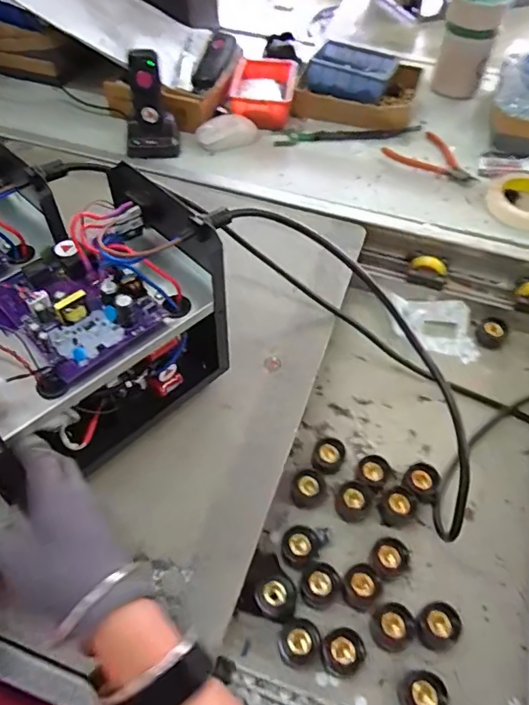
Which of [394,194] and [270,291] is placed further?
[394,194]

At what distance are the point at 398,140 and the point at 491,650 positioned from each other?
722 millimetres

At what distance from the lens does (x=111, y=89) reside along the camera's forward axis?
31.43 inches

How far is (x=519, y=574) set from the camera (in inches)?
19.70

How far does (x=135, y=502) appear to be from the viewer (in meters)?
0.469

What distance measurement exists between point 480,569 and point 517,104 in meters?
0.674

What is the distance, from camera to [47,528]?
12.81 inches

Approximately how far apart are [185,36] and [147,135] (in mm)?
256

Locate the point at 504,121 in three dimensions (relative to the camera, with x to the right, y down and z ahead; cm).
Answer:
(36.9, -35.6, 77.5)

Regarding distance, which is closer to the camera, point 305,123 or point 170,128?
point 170,128

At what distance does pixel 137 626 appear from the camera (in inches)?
11.43

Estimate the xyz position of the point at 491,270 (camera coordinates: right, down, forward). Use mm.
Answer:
(315, -114, 699)

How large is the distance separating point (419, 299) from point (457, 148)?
30.1 cm

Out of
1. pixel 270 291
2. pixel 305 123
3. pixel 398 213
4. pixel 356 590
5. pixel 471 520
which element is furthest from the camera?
pixel 305 123

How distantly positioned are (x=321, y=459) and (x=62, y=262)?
1.106 feet

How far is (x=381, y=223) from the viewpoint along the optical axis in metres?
0.714

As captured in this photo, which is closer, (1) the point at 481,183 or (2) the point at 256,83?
(1) the point at 481,183

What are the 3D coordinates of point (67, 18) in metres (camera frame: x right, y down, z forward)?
(-0.290, -0.492, 0.740)

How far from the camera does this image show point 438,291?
707 mm

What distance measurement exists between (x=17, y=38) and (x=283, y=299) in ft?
2.176

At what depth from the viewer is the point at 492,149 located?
799 millimetres

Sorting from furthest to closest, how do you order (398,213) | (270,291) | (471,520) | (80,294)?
(398,213) → (270,291) → (471,520) → (80,294)

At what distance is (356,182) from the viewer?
2.493 ft
